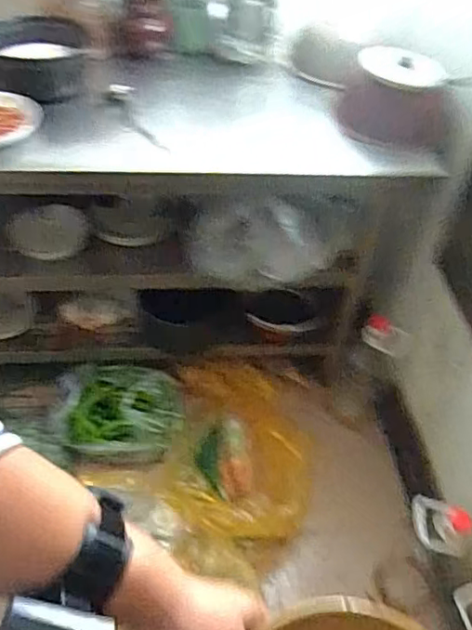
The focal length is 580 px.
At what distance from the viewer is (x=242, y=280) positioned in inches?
54.38

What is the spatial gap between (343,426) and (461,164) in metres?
0.801

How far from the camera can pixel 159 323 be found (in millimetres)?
1635

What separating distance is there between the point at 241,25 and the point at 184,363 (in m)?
0.917

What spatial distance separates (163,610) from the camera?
0.404 m

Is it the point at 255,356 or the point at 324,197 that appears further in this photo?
the point at 255,356

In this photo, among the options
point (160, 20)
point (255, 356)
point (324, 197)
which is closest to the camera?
point (324, 197)

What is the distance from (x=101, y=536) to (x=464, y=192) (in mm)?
1240

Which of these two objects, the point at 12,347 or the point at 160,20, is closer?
the point at 160,20

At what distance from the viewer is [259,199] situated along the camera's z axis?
123.3 cm

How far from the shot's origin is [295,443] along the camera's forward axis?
1487 millimetres

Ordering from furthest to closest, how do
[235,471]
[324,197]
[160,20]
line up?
[235,471] → [160,20] → [324,197]

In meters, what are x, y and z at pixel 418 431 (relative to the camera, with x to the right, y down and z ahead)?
(0.489, 0.312, 1.565)

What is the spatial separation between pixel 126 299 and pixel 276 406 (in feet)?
1.791

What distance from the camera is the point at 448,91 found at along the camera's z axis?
46.11 inches

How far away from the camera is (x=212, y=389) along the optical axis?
67.49 inches

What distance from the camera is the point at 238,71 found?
1510mm

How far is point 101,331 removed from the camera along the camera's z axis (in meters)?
1.627

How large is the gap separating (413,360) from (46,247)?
37.92 inches

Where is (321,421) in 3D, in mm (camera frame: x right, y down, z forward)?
(251, 314, 1728)

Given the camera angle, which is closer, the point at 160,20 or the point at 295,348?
the point at 160,20

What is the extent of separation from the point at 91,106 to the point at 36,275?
428mm

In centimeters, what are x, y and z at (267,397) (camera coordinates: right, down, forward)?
(9.3, 24.4, 174.0)
